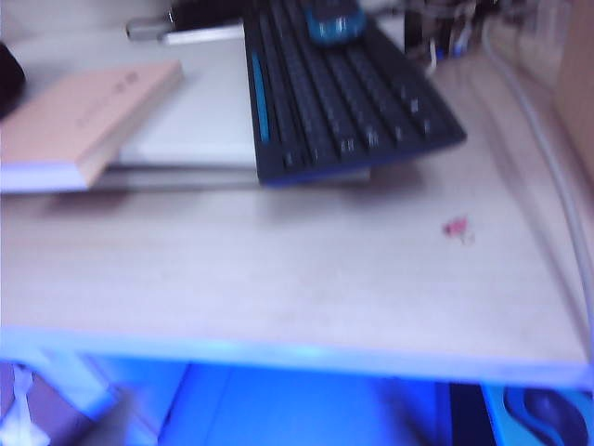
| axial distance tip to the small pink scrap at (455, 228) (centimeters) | 20.9 |
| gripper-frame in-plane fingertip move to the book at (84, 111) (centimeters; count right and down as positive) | [-21.4, 4.6] |
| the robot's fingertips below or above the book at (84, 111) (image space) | below |
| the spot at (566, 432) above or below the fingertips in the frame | below |
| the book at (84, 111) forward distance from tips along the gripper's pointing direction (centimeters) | 35.0 |
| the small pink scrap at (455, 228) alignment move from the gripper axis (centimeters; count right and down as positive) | [12.0, 8.9] |
